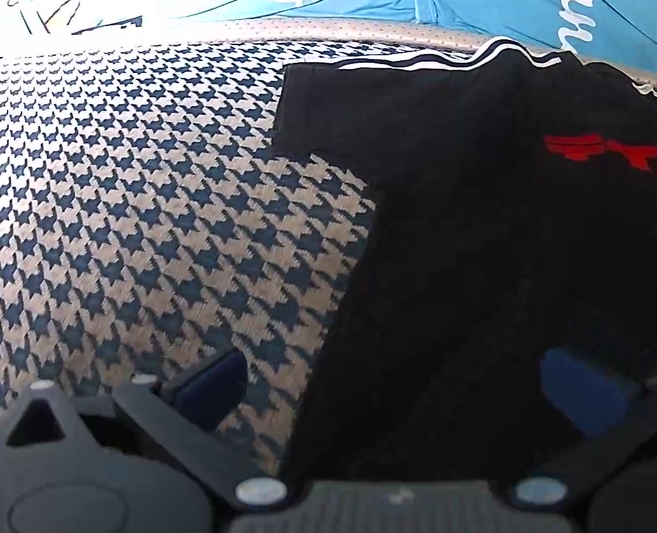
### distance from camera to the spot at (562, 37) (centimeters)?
Its depth is about 38.5 centimeters.

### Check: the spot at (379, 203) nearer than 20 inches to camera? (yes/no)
Yes

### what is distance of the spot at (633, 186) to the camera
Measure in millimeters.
The spot at (633, 186) sits about 242 millimeters away.

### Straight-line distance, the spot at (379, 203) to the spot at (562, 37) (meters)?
About 0.306 meters.

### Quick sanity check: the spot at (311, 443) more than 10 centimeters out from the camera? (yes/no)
Yes

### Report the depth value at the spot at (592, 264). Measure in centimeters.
I'd say 20.7 centimeters.

